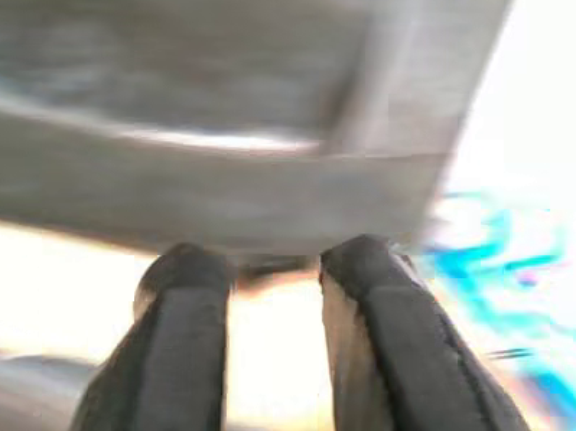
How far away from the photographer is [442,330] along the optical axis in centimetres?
7.1

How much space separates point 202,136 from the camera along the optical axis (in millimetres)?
269

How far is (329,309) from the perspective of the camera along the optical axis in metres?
0.09

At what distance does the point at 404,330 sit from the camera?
0.07 m

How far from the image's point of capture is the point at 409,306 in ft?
0.24

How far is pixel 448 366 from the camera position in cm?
6.6

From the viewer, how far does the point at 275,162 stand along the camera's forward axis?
0.28 metres

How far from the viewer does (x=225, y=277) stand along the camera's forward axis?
8.6 cm

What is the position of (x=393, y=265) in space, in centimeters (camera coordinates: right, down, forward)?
(1.5, 0.7, 8.6)

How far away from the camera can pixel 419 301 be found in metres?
0.07
